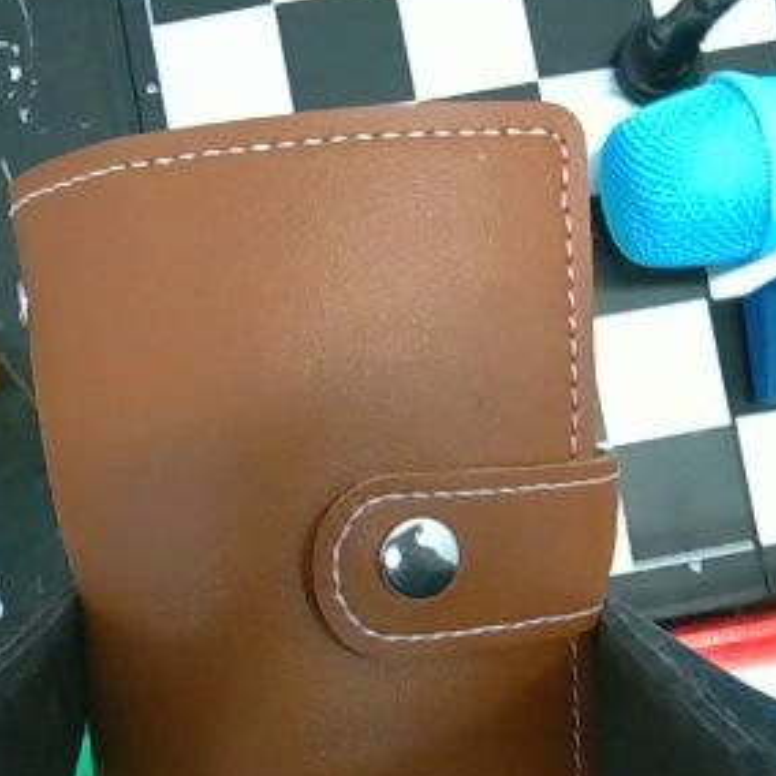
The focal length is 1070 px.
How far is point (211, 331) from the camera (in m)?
0.112
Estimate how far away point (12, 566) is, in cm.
32.0
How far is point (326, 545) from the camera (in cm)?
11.7
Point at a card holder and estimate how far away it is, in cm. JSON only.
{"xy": [310, 326], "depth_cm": 11.2}
